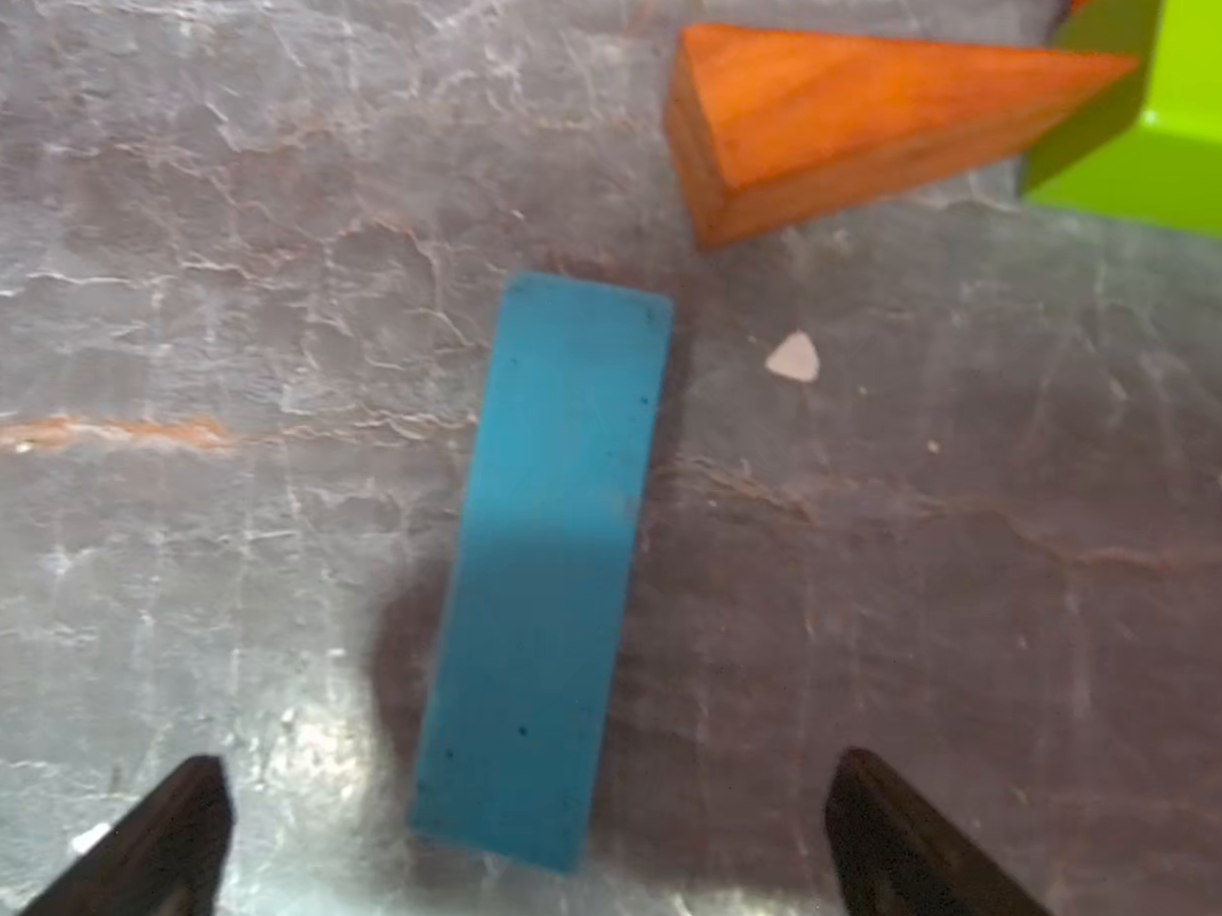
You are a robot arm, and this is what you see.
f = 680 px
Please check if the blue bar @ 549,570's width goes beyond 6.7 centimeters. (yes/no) no
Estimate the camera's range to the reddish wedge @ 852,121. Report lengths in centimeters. 9.8 centimeters
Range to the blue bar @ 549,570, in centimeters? 11.2 centimeters
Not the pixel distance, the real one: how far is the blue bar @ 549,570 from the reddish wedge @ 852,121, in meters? 0.078 meters
